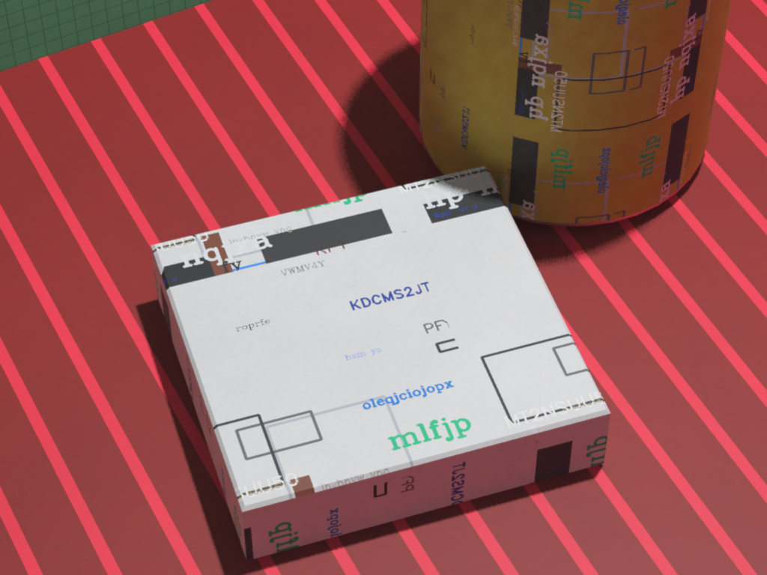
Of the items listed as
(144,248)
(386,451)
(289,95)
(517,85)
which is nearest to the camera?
(386,451)

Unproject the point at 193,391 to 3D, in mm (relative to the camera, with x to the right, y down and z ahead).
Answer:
(-43, 24, 468)

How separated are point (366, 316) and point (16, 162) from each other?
11.4 cm

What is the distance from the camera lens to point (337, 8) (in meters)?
0.564

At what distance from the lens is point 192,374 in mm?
461

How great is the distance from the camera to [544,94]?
47.4cm

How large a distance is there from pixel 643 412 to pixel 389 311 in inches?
2.49

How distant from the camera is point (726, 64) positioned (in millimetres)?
550

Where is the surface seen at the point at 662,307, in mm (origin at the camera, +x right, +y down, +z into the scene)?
(67, 5, 495)

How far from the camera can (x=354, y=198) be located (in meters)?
0.490

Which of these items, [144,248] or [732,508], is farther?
[144,248]

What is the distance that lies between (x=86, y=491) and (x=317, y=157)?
0.377ft

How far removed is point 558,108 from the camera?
477 millimetres

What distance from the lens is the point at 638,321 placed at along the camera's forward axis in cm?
49.2

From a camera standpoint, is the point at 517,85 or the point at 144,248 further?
the point at 144,248

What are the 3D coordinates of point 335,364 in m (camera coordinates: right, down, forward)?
(-0.011, 0.017, 0.457)

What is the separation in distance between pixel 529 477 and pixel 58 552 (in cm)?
10.5

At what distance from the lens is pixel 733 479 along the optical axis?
1.514ft

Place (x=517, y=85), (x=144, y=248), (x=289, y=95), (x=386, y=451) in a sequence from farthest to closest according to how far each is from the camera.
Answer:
(x=289, y=95) > (x=144, y=248) > (x=517, y=85) > (x=386, y=451)

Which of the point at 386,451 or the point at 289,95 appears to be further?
the point at 289,95

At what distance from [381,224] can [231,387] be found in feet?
0.192

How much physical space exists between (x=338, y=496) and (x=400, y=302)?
0.172 feet

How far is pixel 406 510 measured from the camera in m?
0.452
